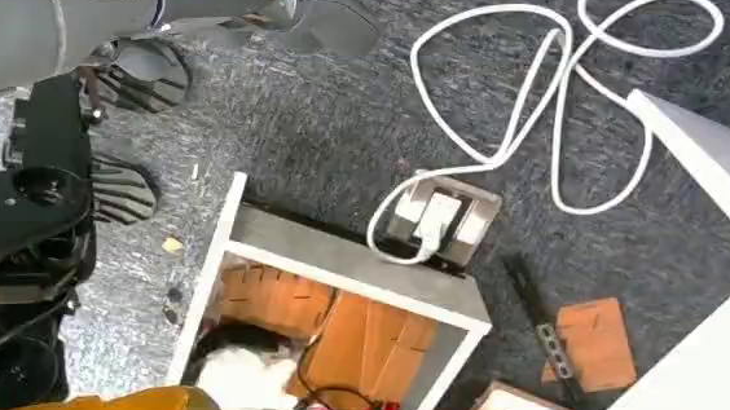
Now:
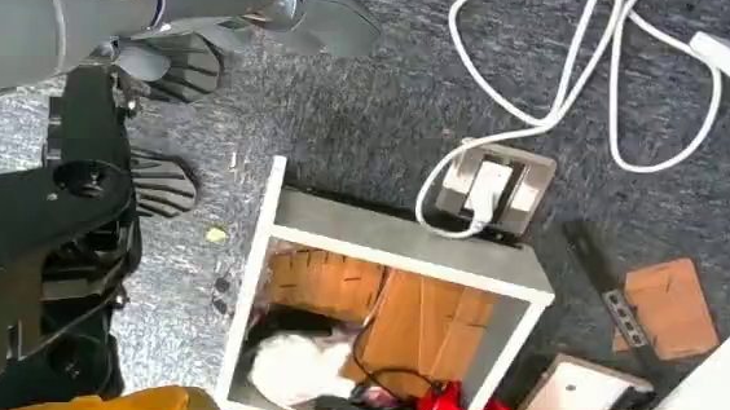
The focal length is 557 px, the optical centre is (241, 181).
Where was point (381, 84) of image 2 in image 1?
[342, 111]
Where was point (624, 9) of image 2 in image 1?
[570, 62]
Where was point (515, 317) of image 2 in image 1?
[454, 344]
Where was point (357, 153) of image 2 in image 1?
[316, 175]
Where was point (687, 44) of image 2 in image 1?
[625, 100]
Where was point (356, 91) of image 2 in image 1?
[318, 115]
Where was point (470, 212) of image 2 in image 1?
[419, 240]
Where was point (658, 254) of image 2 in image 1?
[588, 291]
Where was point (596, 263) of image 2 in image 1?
[531, 296]
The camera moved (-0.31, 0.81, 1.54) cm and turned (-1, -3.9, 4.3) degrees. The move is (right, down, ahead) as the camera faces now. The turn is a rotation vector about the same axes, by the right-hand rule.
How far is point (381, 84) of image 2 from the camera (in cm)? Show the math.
In image 1: (342, 111)
Lens distortion: small
With the camera's turn undone = (342, 111) rotated by (1, 3.9, -4.3) degrees = (376, 91)
Parallax in y = 91 − 84 = 7 px, too small to triangulate
Depth by eye ≈ 79.0 cm
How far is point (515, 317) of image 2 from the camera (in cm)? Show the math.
In image 1: (454, 344)
Lens distortion: small
With the camera's turn undone = (454, 344) rotated by (1, 3.9, -4.3) degrees = (509, 320)
Parallax in x = 509 − 515 = -6 px, too small to triangulate
Depth by eye ≈ 78.6 cm
